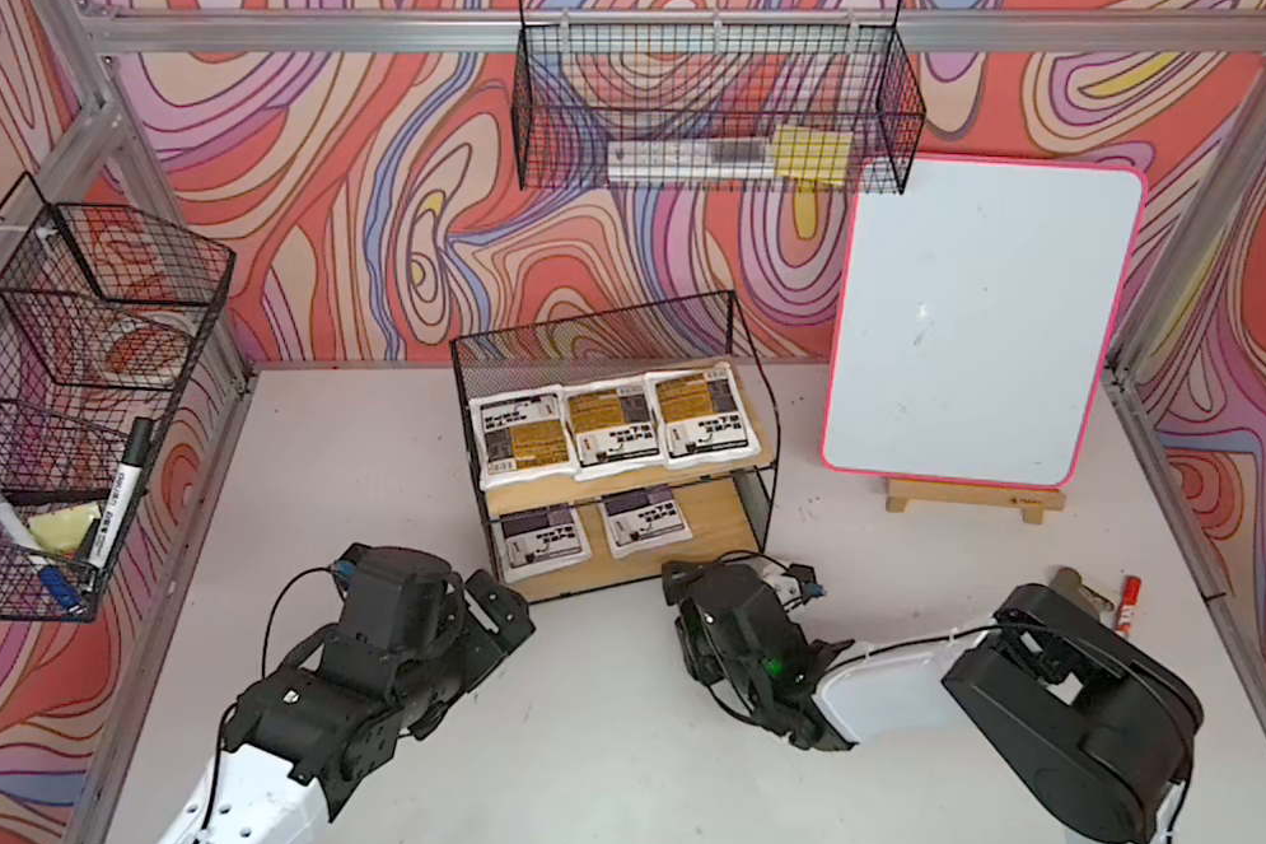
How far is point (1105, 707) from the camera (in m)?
0.532
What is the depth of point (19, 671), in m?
0.845
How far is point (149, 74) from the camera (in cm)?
95.7
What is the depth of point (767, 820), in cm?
86.2
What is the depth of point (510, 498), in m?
0.891
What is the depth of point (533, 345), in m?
1.245
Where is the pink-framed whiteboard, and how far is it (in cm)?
(981, 302), 95.4 cm
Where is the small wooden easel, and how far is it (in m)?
(1031, 502), 1.030 m
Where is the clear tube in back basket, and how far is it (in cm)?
(646, 158), 83.1 cm
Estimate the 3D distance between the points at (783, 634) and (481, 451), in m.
0.346
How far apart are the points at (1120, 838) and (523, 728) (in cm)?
56.1
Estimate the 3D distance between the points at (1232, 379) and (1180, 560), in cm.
21.4
